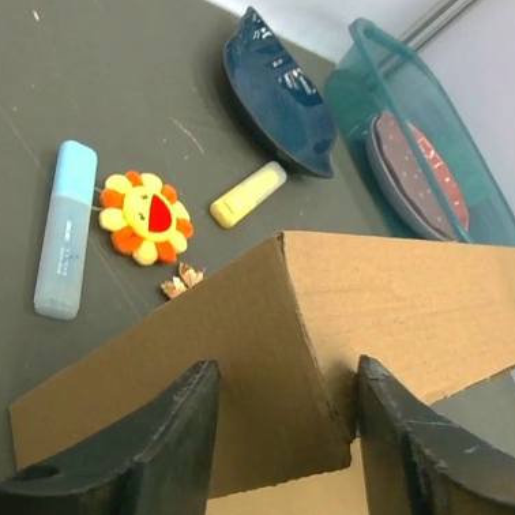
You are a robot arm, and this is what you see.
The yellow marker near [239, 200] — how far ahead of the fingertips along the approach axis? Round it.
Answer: 25 cm
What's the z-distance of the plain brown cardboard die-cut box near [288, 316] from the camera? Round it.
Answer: 14 cm
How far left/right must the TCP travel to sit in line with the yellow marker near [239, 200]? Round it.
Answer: 4 cm left
